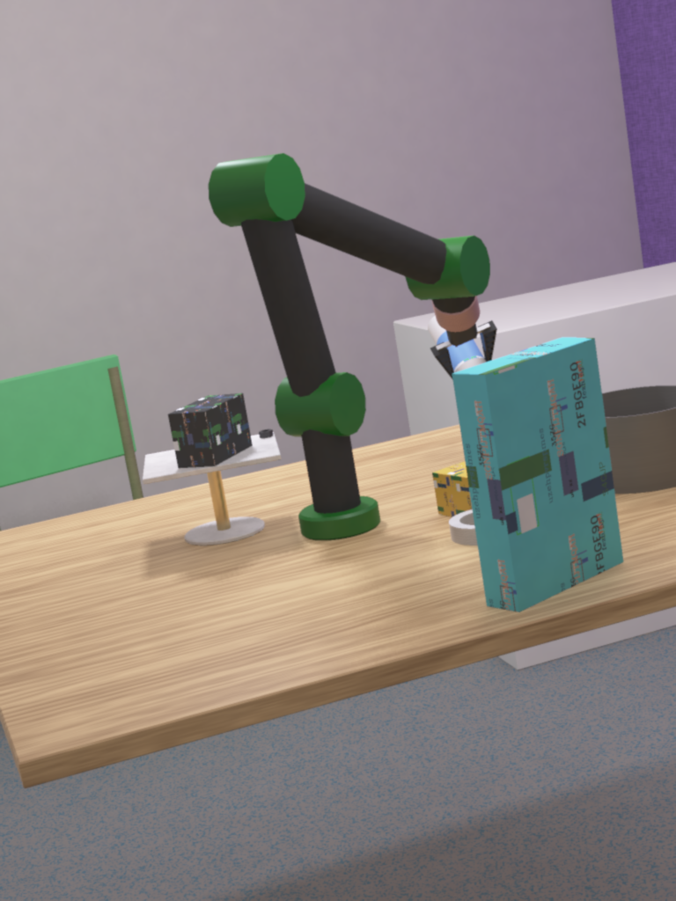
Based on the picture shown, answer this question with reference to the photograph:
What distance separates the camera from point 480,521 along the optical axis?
1828mm

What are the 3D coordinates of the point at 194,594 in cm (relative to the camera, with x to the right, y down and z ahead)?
(-19.5, 19.5, 210.7)

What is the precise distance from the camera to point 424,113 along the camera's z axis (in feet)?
17.02

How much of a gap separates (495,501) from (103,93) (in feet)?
10.49

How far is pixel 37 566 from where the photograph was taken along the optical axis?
2.39 meters

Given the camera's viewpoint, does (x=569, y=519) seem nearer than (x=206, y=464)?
Yes

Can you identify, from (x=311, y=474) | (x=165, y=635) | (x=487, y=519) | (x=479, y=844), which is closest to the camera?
(x=487, y=519)

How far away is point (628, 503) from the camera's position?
219.3cm

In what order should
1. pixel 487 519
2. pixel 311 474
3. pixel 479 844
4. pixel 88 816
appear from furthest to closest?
pixel 88 816 > pixel 479 844 > pixel 311 474 > pixel 487 519

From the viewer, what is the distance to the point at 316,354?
2210 mm

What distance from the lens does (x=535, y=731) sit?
131.49 inches

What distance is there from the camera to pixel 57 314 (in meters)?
4.67

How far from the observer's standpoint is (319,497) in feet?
7.46

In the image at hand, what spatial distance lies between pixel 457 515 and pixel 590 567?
1.079 ft

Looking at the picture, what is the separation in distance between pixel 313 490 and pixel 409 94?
314.3 cm

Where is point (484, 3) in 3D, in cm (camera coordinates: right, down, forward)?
(49.5, -151.0, 525.0)

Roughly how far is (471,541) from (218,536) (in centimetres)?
43.4

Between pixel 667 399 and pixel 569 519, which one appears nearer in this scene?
pixel 569 519

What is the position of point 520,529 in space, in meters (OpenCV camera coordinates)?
(0.213, 0.092, 1.812)

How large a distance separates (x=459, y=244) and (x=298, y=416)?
0.37 meters

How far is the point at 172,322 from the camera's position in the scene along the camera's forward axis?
4847 millimetres

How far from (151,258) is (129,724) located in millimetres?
3261

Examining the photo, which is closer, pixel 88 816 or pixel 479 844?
pixel 479 844
